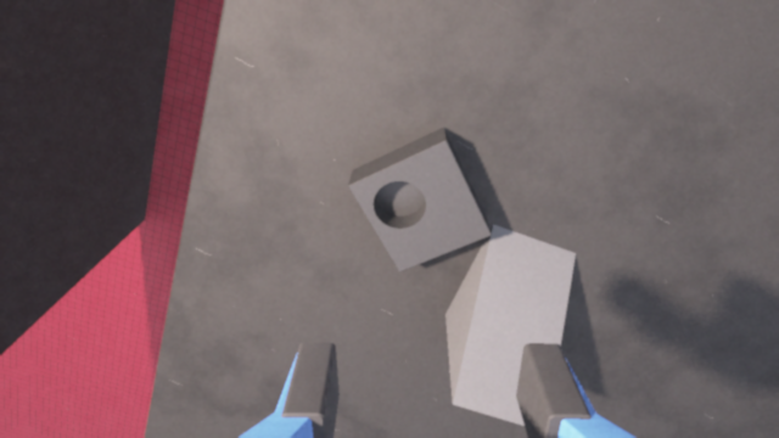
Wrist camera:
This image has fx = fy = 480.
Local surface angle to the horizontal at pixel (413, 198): 0 deg
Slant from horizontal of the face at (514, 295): 45 deg
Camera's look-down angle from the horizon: 62 deg
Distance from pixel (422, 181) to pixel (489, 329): 5 inches
